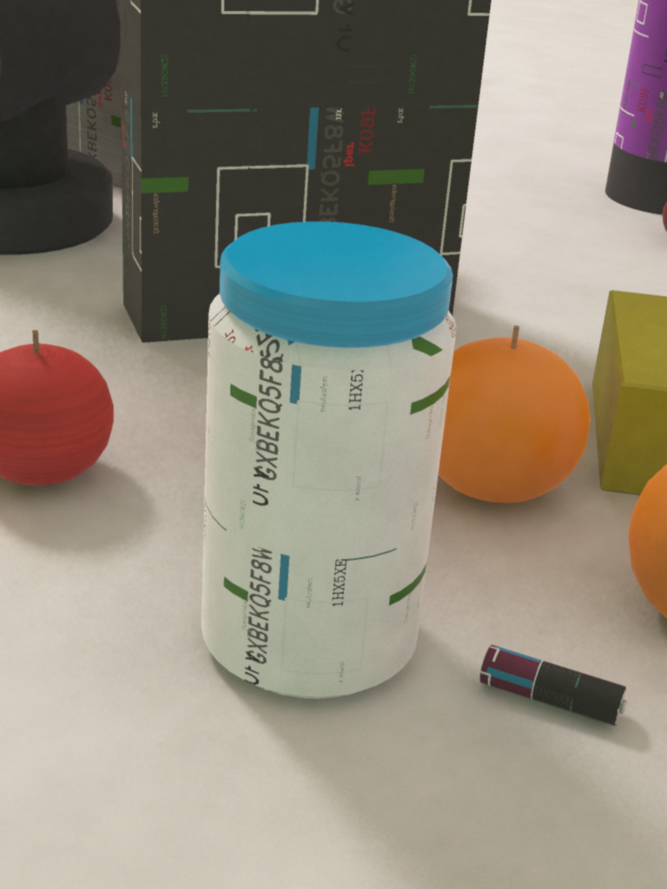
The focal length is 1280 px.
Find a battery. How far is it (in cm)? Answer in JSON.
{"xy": [553, 684], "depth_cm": 44.8}
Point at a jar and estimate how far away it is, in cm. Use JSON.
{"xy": [322, 453], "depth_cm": 39.6}
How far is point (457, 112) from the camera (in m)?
0.694
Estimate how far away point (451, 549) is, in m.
0.540
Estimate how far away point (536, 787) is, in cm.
41.9
